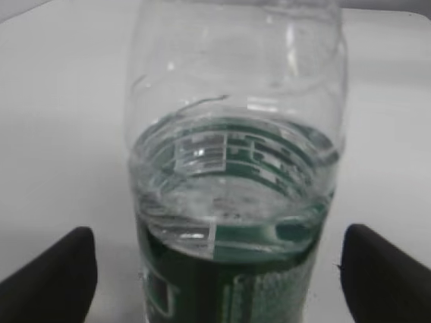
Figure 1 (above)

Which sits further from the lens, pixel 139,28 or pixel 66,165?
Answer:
pixel 139,28
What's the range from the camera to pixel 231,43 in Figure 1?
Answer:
0.427 m
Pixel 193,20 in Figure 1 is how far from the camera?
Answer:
0.477 m
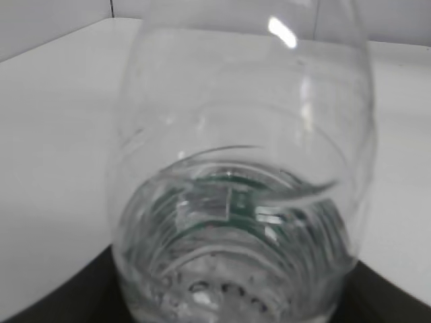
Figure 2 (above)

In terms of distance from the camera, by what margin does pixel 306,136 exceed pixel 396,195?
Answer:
0.059 m
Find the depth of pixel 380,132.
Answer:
0.307 m
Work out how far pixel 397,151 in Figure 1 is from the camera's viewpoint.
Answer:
0.271 m
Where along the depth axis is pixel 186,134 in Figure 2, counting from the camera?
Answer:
0.294 m
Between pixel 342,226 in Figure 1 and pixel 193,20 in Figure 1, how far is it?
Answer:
0.357 m
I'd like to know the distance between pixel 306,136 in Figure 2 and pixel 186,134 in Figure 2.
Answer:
0.107 m
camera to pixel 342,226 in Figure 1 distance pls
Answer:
0.213 m
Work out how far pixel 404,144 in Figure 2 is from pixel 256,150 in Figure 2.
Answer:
0.131 m
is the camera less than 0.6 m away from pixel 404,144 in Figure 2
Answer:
yes
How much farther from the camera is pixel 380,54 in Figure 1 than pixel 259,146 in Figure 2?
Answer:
0.139 m
